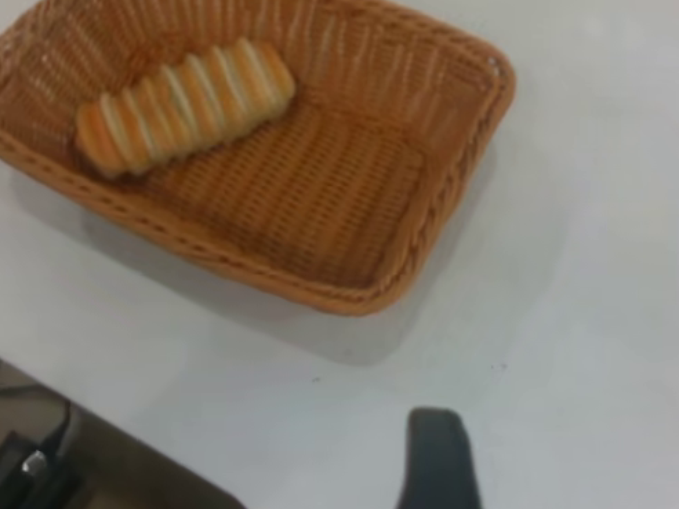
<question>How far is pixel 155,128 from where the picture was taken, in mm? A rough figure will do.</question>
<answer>539 millimetres.</answer>
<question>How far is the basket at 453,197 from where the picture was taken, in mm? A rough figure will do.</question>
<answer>465 millimetres.</answer>
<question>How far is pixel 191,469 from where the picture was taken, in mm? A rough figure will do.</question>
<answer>501 millimetres.</answer>
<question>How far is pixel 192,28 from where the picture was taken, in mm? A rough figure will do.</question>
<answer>598 millimetres.</answer>
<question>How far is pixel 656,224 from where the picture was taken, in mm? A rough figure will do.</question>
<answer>562 millimetres.</answer>
